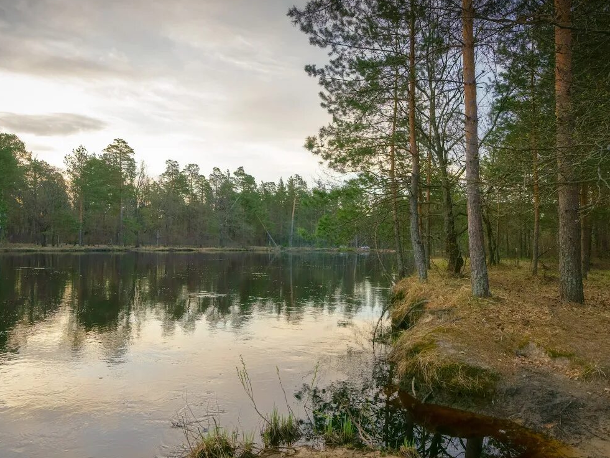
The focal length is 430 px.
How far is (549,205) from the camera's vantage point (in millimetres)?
17224

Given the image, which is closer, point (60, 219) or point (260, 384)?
point (260, 384)

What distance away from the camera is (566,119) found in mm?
7507

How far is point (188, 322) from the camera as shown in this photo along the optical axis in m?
15.0

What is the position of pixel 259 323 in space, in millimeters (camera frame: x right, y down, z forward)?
(-1580, 3312, 14787)

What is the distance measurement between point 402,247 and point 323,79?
9.54m

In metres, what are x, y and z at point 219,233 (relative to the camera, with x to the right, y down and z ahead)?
(-15.99, 0.97, 79.65)

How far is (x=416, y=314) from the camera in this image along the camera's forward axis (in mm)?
12287

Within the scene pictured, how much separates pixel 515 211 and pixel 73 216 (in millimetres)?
58685

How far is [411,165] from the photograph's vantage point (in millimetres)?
15815

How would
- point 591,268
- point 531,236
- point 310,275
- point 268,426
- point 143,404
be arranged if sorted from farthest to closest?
1. point 310,275
2. point 531,236
3. point 591,268
4. point 143,404
5. point 268,426

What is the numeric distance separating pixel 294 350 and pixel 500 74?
11.5m

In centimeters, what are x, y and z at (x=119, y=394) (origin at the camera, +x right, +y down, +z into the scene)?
(-351, 314, 799)

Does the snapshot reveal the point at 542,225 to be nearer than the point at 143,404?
No

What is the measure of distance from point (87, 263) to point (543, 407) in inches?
1555

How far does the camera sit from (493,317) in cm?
917

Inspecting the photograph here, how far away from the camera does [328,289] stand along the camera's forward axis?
25.5 metres

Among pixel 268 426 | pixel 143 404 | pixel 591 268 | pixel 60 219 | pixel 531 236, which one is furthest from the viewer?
pixel 60 219

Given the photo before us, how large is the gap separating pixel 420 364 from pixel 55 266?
113 feet

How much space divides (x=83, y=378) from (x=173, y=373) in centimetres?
183

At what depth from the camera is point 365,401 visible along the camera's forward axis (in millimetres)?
7543

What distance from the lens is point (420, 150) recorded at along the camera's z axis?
17.1 metres
